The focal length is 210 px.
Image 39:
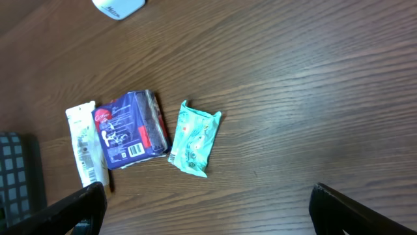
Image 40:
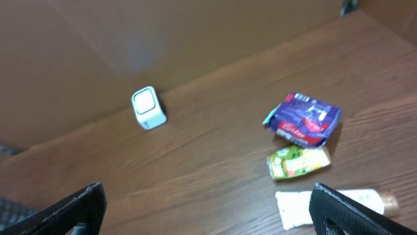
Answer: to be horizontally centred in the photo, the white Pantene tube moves left.
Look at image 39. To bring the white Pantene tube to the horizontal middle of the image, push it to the right.
